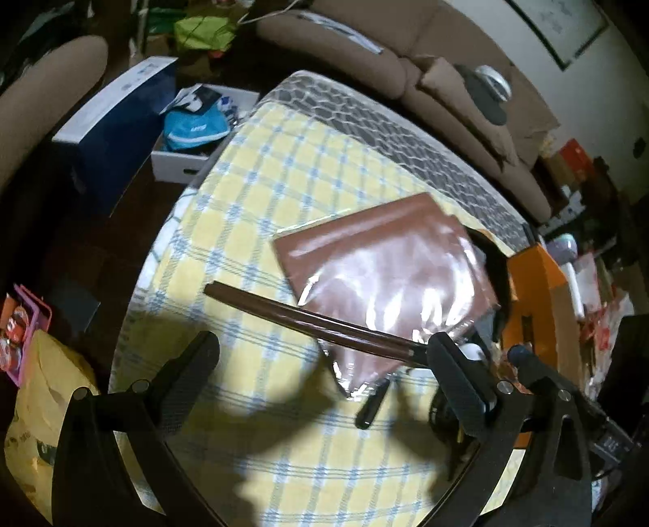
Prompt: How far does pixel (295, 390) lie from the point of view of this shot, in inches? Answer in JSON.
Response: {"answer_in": 6.3}

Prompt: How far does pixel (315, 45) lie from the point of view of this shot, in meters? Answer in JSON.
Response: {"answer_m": 0.624}

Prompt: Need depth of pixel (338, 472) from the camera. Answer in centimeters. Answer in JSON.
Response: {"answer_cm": 14.2}

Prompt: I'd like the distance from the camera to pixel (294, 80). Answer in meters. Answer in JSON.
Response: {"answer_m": 0.338}

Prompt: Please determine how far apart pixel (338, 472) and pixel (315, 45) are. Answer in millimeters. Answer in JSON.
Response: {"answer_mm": 1026}

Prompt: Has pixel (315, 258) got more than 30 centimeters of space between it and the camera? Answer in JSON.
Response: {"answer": false}

